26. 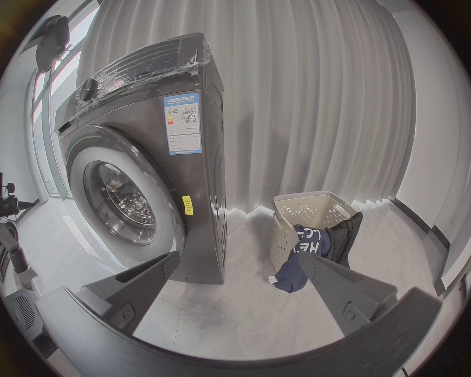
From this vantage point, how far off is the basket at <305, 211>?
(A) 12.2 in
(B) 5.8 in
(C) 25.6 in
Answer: C
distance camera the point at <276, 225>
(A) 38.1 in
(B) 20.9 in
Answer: B
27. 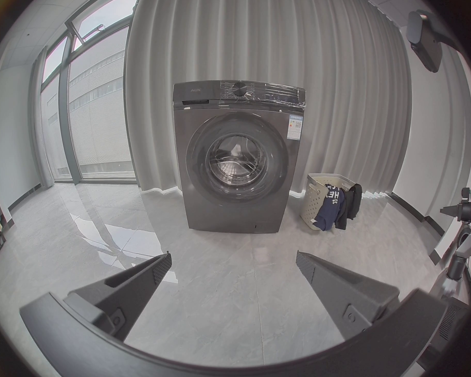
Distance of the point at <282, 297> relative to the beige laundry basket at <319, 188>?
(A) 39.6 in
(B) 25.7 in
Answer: B
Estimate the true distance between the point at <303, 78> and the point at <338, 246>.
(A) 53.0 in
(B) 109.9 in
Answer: A
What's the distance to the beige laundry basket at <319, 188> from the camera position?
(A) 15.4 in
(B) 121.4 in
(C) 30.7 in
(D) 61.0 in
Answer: C
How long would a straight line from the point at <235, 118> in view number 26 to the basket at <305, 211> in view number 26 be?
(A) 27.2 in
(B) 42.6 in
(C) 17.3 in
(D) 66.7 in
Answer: A
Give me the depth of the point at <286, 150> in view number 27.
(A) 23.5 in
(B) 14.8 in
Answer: A
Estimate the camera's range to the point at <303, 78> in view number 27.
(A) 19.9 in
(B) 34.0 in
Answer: B
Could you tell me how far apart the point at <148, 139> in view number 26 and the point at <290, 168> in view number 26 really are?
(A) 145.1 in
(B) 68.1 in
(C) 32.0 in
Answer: C
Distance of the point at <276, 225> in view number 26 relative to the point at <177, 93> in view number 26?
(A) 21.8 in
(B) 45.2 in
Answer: A
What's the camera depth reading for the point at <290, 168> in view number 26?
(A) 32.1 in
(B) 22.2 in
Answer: A
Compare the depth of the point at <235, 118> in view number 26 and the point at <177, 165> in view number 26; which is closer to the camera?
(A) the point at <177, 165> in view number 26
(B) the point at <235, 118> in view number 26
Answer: A
